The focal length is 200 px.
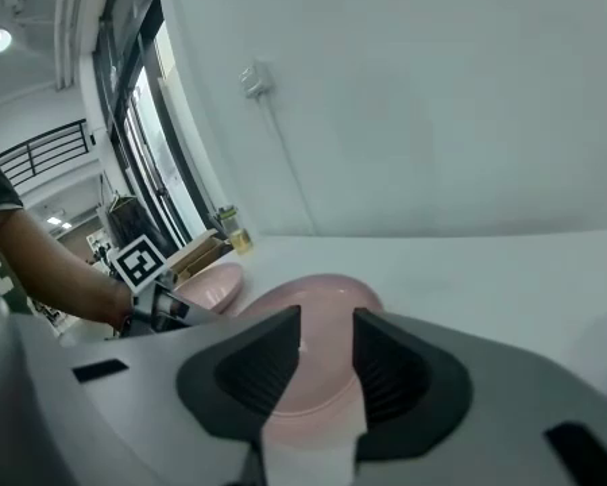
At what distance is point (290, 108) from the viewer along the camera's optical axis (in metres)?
0.468

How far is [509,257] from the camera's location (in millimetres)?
238

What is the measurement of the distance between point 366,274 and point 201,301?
43.4cm

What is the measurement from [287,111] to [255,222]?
1.504 feet

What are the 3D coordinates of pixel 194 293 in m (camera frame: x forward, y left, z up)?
(0.559, 0.308, -0.150)

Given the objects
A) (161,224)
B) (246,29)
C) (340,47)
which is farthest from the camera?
(161,224)

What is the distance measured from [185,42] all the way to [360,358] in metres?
1.031

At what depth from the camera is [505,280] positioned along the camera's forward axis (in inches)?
8.44

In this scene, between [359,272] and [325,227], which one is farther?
[325,227]

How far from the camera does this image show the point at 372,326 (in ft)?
0.296

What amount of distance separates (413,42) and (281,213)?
0.618m

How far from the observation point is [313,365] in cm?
26.7

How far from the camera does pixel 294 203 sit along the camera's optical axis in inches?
25.53

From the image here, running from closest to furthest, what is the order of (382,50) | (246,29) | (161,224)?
(382,50) < (246,29) < (161,224)

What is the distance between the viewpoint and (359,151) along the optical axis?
0.434 metres

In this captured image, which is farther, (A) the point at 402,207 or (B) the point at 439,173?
(A) the point at 402,207

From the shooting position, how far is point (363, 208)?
0.515 meters

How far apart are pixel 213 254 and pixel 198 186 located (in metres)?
0.971

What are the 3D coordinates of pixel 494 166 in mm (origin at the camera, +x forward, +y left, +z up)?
(282, -377, 137)

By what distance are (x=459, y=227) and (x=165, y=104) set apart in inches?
80.62

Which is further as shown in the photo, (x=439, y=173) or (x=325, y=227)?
(x=325, y=227)

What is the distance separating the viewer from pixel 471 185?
330 mm

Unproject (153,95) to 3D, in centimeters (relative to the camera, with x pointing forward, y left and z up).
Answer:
(120.7, 127.4, 112.5)
